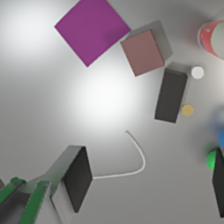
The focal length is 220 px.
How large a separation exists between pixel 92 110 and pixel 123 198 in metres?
0.25

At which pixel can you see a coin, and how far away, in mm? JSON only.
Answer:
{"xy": [187, 109], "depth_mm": 405}

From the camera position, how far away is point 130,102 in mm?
427

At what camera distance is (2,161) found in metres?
0.57

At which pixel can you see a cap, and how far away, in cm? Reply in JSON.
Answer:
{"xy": [197, 71], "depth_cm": 35.9}

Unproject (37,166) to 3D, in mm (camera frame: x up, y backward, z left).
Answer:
(-139, -547, 204)

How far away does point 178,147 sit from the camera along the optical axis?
0.44m

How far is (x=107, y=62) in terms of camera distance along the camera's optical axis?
1.337 feet

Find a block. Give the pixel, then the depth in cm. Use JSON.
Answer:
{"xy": [143, 53], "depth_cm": 34.6}

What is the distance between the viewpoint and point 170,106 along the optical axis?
375mm

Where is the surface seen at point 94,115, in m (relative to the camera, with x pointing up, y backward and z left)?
(-0.006, -0.454, 0.036)

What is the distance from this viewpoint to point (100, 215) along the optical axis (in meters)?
0.57

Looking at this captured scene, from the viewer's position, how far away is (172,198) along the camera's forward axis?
497 millimetres

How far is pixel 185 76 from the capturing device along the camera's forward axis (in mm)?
351

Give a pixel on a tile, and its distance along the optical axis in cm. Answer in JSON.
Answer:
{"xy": [92, 27], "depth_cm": 38.6}
